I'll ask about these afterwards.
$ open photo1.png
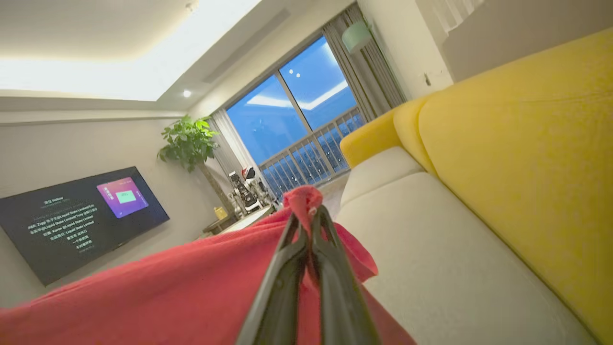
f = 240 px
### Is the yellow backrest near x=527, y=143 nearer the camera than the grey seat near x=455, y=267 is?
yes

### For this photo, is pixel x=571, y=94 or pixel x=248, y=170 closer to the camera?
pixel x=571, y=94

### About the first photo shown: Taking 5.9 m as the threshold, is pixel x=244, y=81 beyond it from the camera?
no

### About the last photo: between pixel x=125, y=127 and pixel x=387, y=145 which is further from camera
pixel x=125, y=127

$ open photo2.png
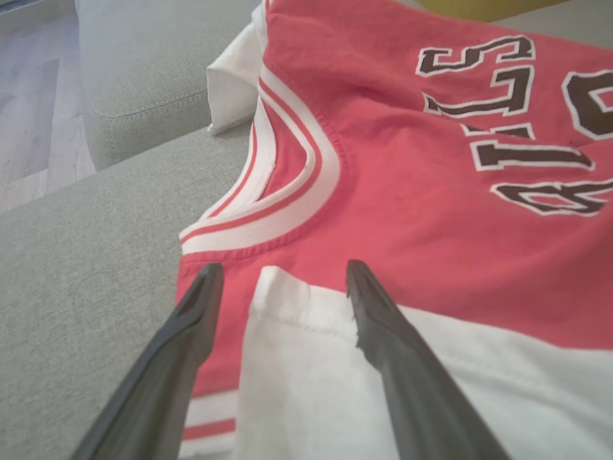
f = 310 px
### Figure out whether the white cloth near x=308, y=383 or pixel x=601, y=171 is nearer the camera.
the white cloth near x=308, y=383

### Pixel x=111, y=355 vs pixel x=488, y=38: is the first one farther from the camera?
no

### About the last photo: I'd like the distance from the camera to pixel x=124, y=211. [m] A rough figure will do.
about 0.2 m

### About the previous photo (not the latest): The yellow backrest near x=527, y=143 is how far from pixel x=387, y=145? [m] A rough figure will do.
about 2.0 m

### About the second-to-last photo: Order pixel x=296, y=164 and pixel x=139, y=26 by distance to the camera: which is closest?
pixel x=139, y=26

